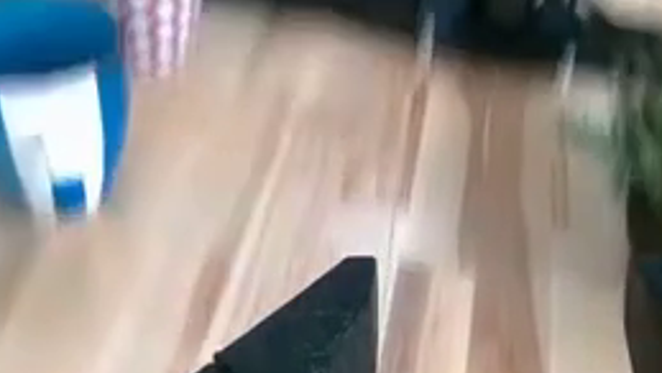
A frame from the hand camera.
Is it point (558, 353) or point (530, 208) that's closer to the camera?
point (558, 353)
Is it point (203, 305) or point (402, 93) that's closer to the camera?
point (203, 305)
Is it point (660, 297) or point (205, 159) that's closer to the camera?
point (660, 297)
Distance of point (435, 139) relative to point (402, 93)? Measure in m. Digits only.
0.051
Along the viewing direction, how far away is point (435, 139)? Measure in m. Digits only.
0.552
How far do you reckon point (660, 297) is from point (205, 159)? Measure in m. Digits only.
0.445
